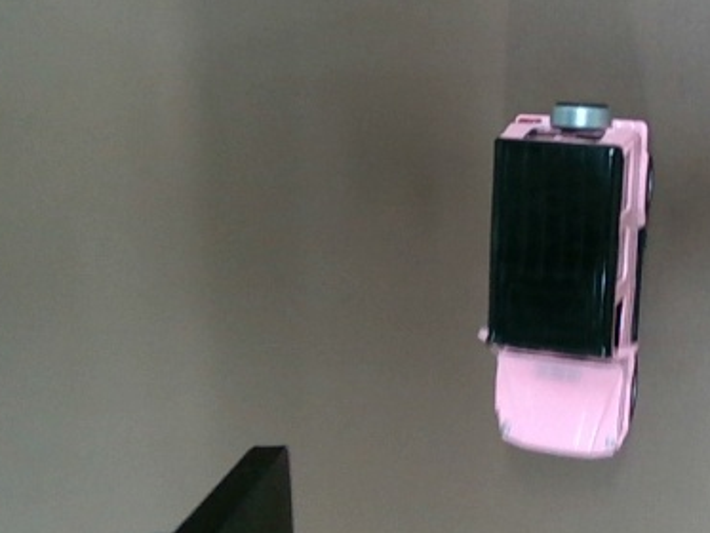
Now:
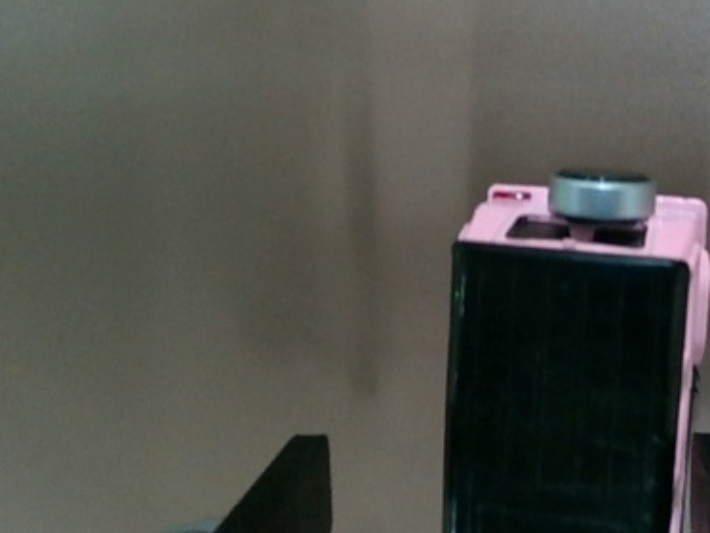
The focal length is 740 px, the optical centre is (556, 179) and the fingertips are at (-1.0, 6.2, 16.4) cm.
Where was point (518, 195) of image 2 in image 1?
[533, 120]
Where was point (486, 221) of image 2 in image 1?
[513, 130]
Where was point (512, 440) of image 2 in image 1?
[526, 248]
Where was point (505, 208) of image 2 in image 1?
[525, 125]
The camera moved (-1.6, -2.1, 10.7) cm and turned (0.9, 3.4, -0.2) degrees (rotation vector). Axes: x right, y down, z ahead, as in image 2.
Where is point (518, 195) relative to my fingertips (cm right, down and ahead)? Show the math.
In image 1: (533, 120)
Lens distortion: small
Corrected for the turn = (533, 120) rotated by (-0.9, -3.4, 0.2) degrees = (489, 131)
Disparity in y = 131 - 195 = -64 px
Pixels from centre = 131 - 179 = -48 px
Depth = (focal length · move down - pixels from centre · move ahead) / disparity = (740 · (-2.1) - (-48) · 10.7) / (-64) = (-1554 - (-513.6)) / (-64) = -1040.4 / (-64) = 16.3 cm
Right of the camera = (x - centre x) · depth / focal length = (518 - 556) · 16.3 / 740 = -0.8 cm
Down from the camera = (y - centre y) · depth / focal length = (195 - 179) · 16.3 / 740 = 0.4 cm
From the fingertips = (right, down, depth) - fingertips = (-0.8, 0.4, 16.3) - (-1.0, 6.2, 16.4) = (0.2, -5.8, -0.1) cm
Is that point where the fingertips would close? no
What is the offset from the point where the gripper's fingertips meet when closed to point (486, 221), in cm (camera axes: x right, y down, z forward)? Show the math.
In image 1: (513, 130)
Lens distortion: small
Corrected for the turn = (513, 130) rotated by (-0.9, -3.4, 0.2) degrees = (469, 141)
Disparity in y = 141 - 221 = -80 px
Pixels from centre = 141 - 179 = -38 px
Depth = (focal length · move down - pixels from centre · move ahead) / disparity = (740 · (-2.1) - (-38) · 10.7) / (-80) = (-1554 - (-406.6)) / (-80) = -1147.4 / (-80) = 14.3 cm
Right of the camera = (x - centre x) · depth / focal length = (486 - 556) · 14.3 / 740 = -1.4 cm
Down from the camera = (y - centre y) · depth / focal length = (221 - 179) · 14.3 / 740 = 0.8 cm
From the fingertips = (right, down, depth) - fingertips = (-1.4, 0.8, 14.3) - (-1.0, 6.2, 16.4) = (-0.4, -5.4, -2.1) cm
Is that point where the fingertips would close? no
